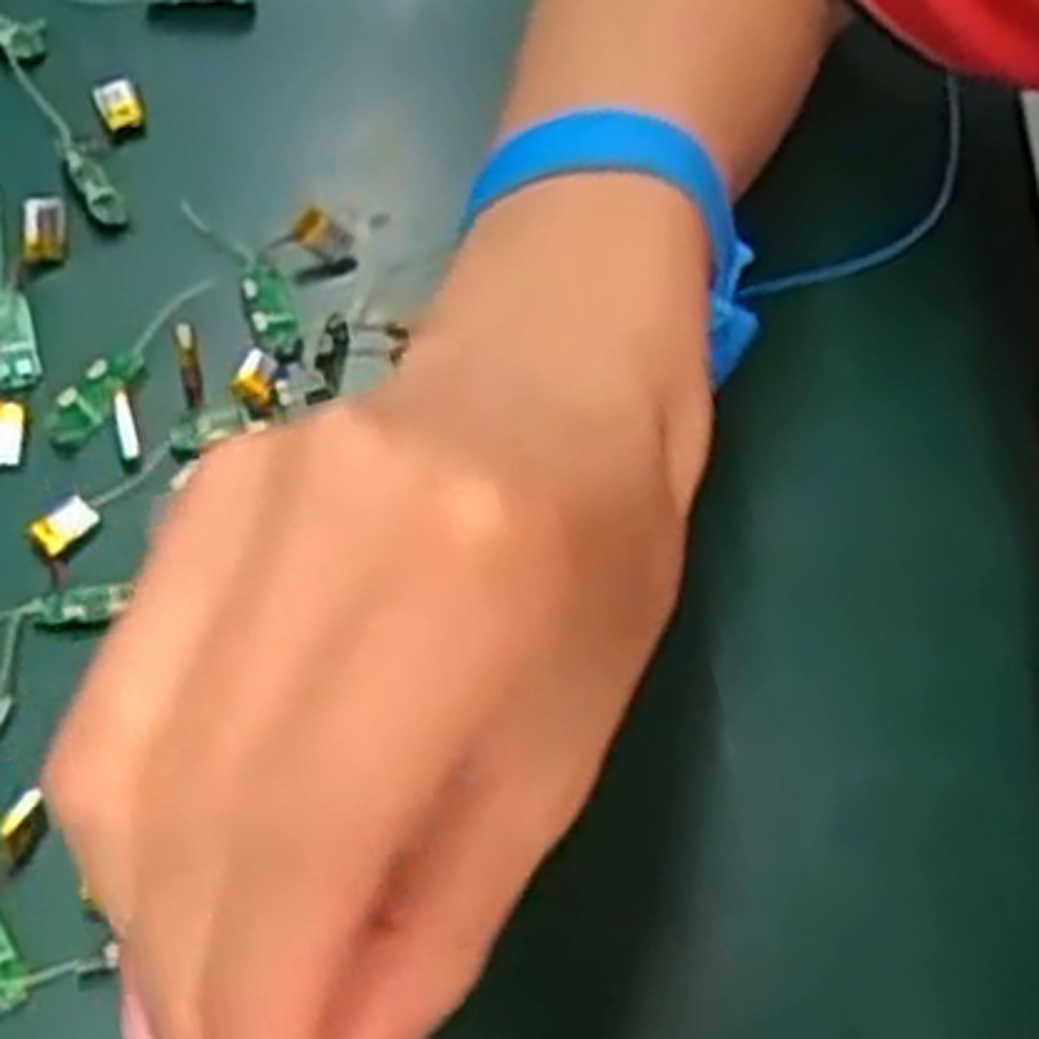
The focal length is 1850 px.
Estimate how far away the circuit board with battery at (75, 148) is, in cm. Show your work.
Endpoints: (32, 74), (117, 234)
True span ≈ 4.7 cm
Span in the image = √((117 − 32)² + (234 − 74)²) = 181 px
Distance from the camera = focal length × true span / span in the image = 1850 × 4.7 / 181 = 48.0 cm
